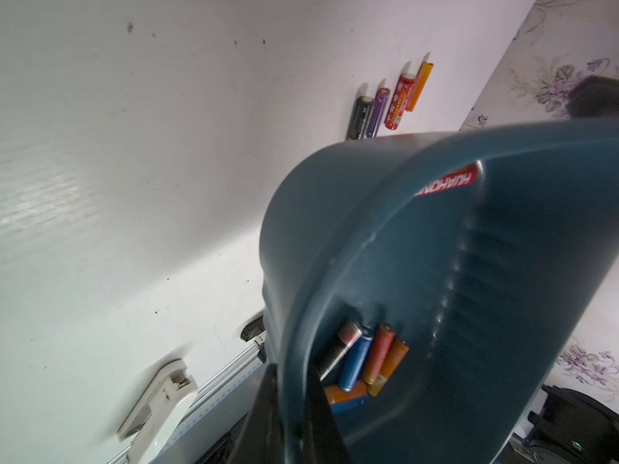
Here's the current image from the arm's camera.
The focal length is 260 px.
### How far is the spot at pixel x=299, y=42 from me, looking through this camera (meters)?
0.145 m.

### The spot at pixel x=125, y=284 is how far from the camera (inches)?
6.2 in.

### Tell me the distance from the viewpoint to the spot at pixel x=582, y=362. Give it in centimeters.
64.1 cm.

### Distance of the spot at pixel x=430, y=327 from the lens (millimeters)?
209 mm.

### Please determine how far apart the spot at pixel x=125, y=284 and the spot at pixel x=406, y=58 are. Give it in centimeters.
27.5 cm.

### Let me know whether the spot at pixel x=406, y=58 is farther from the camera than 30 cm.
No.

